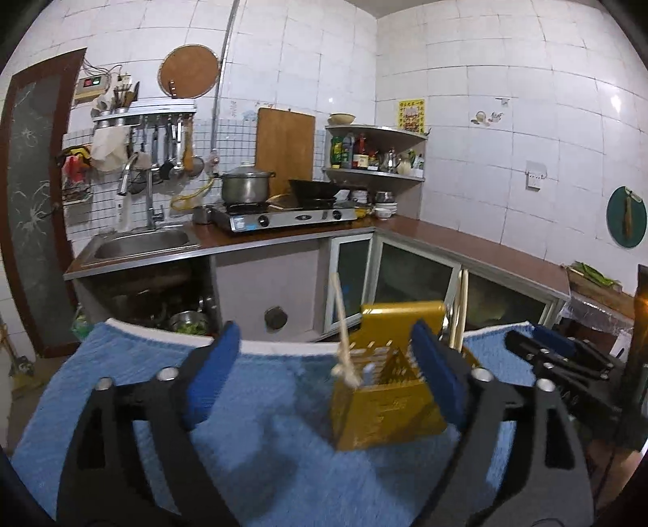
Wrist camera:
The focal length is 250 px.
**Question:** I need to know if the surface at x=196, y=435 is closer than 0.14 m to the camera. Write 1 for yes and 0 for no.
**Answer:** 0

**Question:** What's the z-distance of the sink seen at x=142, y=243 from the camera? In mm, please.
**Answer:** 868 mm

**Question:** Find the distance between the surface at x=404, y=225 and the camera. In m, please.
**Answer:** 1.517 m

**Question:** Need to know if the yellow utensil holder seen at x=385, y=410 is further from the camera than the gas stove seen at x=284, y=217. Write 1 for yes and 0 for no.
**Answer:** 0

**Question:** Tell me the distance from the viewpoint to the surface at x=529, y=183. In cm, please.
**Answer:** 107.6 cm

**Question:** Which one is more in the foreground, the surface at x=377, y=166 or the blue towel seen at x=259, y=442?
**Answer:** the blue towel seen at x=259, y=442

